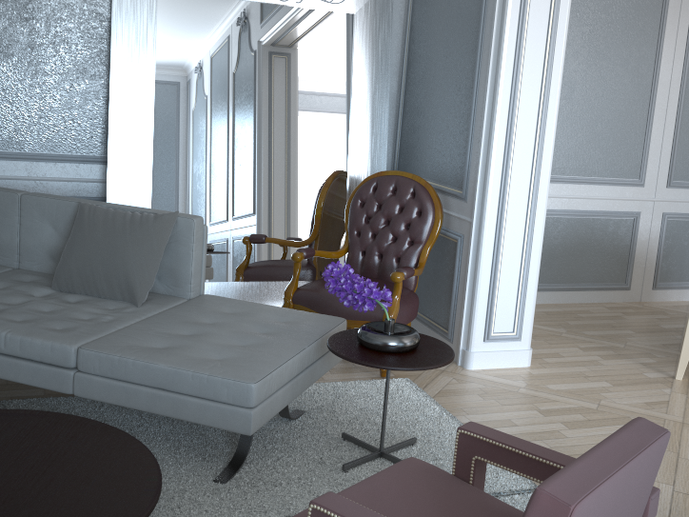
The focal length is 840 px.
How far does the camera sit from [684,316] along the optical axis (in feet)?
16.8

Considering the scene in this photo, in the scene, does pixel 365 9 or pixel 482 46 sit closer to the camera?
pixel 482 46

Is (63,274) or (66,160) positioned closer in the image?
(63,274)

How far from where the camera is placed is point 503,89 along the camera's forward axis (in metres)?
3.58

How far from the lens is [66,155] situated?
13.0 feet

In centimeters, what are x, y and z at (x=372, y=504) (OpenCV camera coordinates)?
(6, 51, 179)

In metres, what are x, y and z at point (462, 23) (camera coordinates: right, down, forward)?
(0.54, -1.08, 3.83)

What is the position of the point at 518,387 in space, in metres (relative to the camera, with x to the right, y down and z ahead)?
(0.74, 0.55, 3.64)

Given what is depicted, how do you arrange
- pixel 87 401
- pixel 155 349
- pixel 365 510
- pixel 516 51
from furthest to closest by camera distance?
pixel 516 51, pixel 87 401, pixel 155 349, pixel 365 510

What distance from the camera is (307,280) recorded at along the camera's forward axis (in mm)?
4307

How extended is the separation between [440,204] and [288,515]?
1.86 meters

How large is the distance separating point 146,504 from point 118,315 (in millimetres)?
1084

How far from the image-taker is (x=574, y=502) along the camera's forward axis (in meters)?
1.31

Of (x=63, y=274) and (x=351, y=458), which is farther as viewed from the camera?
(x=63, y=274)

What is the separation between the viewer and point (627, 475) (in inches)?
57.8

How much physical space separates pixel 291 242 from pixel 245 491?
1891 mm

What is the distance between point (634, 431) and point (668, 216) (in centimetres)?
408

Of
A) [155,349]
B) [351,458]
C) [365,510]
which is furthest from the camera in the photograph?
[351,458]

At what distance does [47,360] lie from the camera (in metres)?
2.61

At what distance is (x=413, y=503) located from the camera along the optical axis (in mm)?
1813

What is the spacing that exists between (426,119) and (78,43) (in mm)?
1697

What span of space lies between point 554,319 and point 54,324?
294 cm

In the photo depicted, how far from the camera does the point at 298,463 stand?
2736 mm
